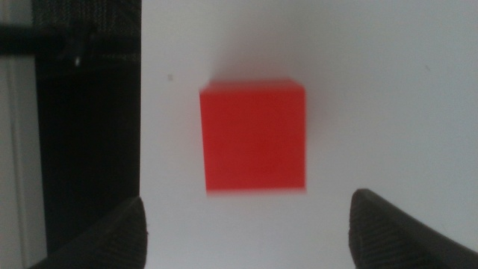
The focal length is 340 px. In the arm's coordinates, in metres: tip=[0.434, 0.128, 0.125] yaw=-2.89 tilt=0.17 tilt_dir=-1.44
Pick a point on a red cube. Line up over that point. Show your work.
Red cube: pixel (254, 137)
Where the gripper would land: (245, 180)
Offset right in the picture ≈ 0.005 m
Offset up in the picture ≈ 0.020 m
Picture right, in the arm's axes = (cos(yaw), sin(yaw)) = (cos(-2.89), sin(-2.89)) = (-0.969, -0.249)
Picture up, in the arm's axes = (-sin(yaw), cos(yaw)) = (0.249, -0.969)
Move = offset right × picture right + offset up × picture up = 0.005 × (-0.969, -0.249) + 0.020 × (0.249, -0.969) = (0.000, -0.021) m
New position = tip + move = (0.434, 0.128) + (0.000, -0.021) = (0.434, 0.107) m
Length of the move = √(0.000² + (-0.021)²) = 0.021 m
Lined up before the move (within 0.02 m)? 0.021 ≥ 0.02, so no
